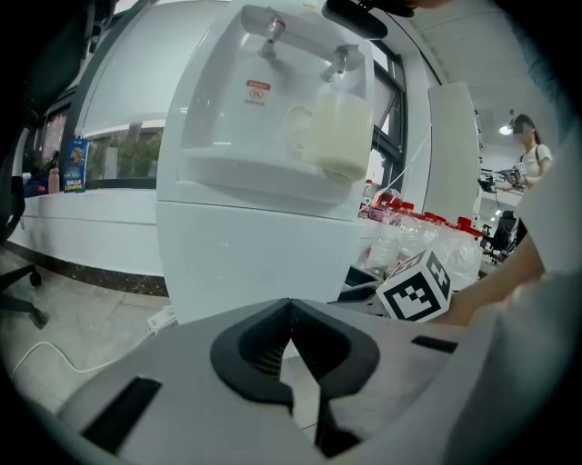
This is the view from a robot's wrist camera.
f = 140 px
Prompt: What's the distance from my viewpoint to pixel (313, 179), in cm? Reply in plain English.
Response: The estimated depth of pixel (313, 179) from the camera is 14.5 centimetres.

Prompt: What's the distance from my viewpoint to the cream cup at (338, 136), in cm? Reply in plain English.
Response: Looking through the camera, the cream cup at (338, 136) is about 12.2 centimetres away.

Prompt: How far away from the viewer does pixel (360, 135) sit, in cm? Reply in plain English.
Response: In camera coordinates, pixel (360, 135) has a depth of 12.2 centimetres.

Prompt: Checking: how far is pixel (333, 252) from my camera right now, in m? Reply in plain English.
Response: From where the picture was taken, pixel (333, 252) is about 0.219 metres away.

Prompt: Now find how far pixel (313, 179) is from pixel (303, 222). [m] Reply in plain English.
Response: Measured point to point, pixel (303, 222) and pixel (313, 179) are 0.064 metres apart.

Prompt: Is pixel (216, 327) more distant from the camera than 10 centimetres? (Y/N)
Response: N

